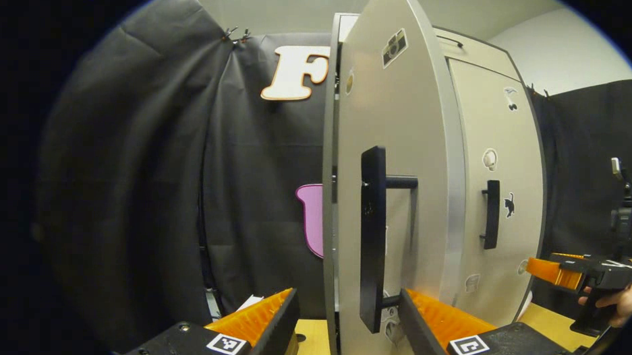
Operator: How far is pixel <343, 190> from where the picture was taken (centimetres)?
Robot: 31.9
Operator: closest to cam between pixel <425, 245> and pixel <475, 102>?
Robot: pixel <425, 245>
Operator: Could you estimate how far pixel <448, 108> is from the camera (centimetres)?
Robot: 11.1
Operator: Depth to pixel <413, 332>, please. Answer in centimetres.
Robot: 8.2
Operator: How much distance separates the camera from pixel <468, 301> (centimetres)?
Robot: 28.6
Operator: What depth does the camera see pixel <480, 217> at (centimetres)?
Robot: 30.2
